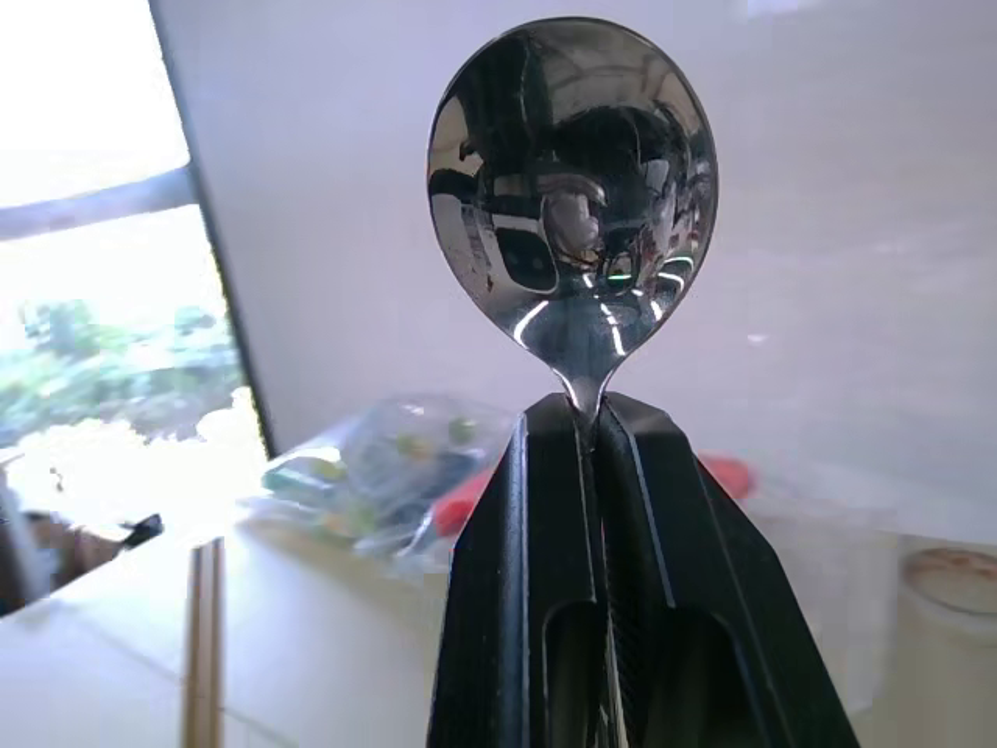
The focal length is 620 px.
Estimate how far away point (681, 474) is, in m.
0.07
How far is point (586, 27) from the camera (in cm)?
9.4
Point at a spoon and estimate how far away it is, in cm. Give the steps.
Position in the image: (572, 156)
Edge pixels: (477, 53), (672, 312)
Apparent size = √((672 − 477)² + (312 − 53)²) = 324 px
Real size ≈ 5.3 cm
Distance = focal length × real size / apparent size = 620 × 5.3 / 324 = 10.1 cm
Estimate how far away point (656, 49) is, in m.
0.09
